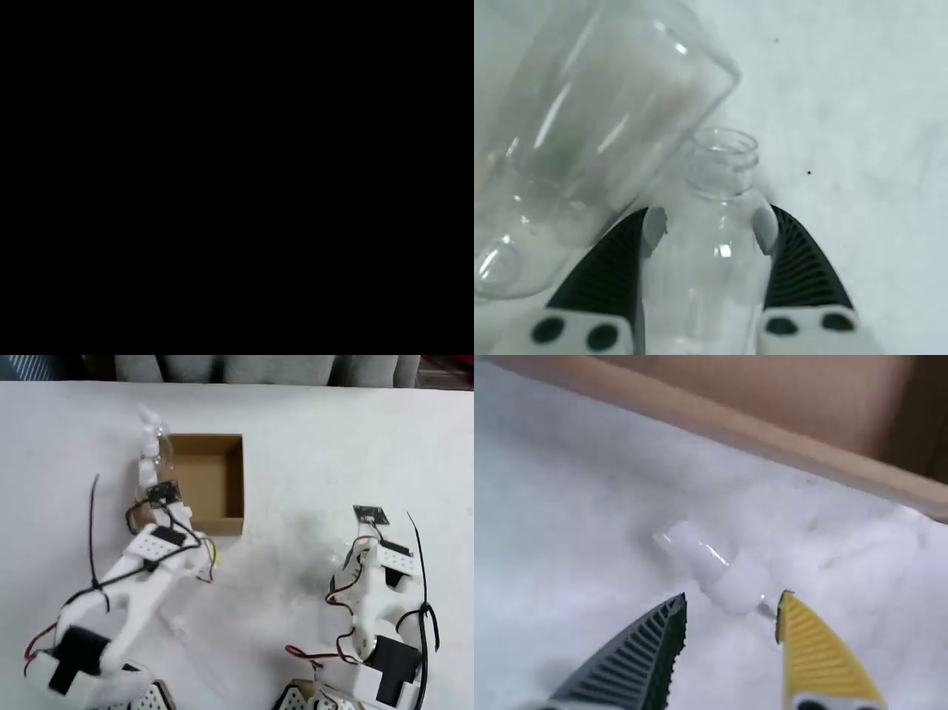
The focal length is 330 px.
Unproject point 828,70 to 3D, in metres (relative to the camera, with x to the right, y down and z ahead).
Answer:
(0.034, -0.034, 0.105)

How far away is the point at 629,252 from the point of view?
0.334 ft

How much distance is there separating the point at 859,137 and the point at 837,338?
2.64 inches

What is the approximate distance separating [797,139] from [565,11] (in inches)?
3.31

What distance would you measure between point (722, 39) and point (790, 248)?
68 millimetres

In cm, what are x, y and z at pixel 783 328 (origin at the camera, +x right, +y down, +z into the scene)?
(1.4, 3.4, 7.5)

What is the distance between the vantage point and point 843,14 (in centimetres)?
9.8

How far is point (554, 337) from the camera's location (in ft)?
0.232

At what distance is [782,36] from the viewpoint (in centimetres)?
10.2

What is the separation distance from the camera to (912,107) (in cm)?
10.8

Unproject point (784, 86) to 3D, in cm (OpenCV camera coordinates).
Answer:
(2.1, -2.9, 10.8)

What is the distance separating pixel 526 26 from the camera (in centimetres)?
10.4

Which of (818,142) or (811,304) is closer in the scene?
(811,304)

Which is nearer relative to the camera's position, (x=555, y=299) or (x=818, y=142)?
(x=555, y=299)

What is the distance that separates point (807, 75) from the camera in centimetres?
10.6

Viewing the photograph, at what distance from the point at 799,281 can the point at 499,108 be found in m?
0.114

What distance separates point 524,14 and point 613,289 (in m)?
0.087

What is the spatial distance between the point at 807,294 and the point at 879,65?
7.3 centimetres

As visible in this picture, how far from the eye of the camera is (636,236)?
0.358ft

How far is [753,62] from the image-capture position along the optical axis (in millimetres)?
106
